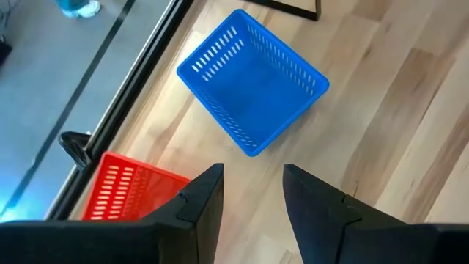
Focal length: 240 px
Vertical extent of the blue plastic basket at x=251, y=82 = 5 cm
